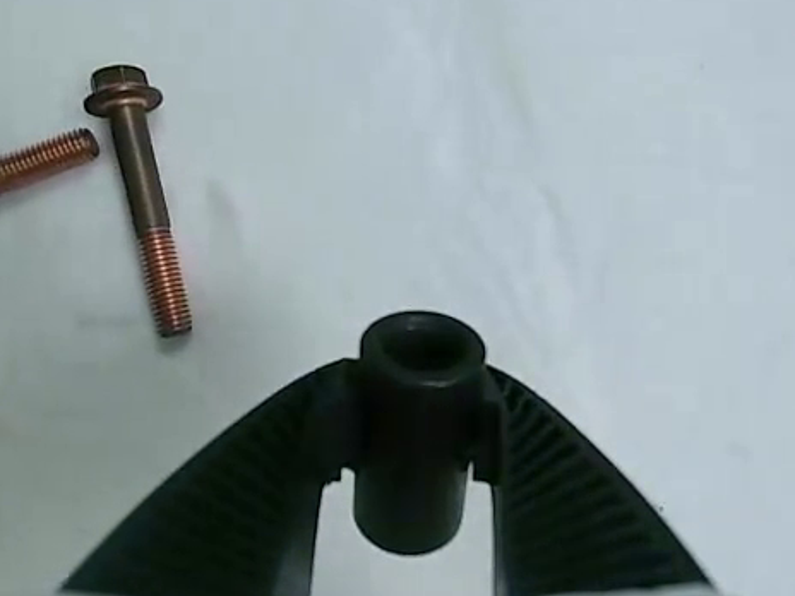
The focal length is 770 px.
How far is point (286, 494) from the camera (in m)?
0.10
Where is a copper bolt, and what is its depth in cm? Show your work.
Position in the image: (122, 96)
Edge pixels: (111, 65), (188, 301)
Size in pixels = √((188 - 111)² + (301 - 65)²) = 248 px
True size ≈ 6.4 cm
Distance from the camera = focal length · true size / size in pixels = 770 · 6.4 / 248 = 19.9 cm
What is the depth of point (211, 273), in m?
0.21
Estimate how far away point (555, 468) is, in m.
0.11
